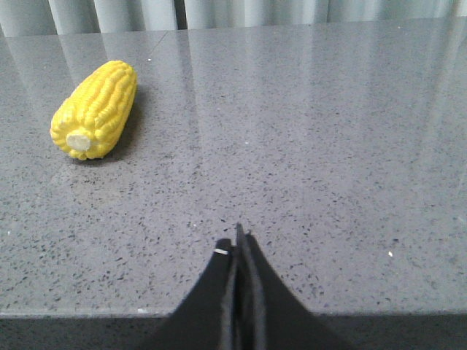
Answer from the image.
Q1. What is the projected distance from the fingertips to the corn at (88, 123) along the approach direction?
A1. 163 mm.

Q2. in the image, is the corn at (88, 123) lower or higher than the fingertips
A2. Higher.

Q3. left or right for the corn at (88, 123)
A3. Left.

